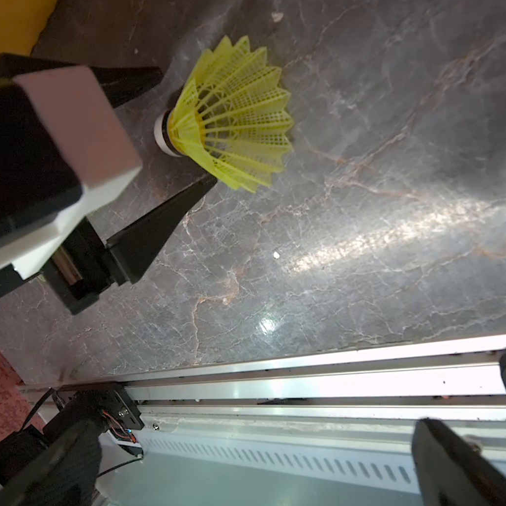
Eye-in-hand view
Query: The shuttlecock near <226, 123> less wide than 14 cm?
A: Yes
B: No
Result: A
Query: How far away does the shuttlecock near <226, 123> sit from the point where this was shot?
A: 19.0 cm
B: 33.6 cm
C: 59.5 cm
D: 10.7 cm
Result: A
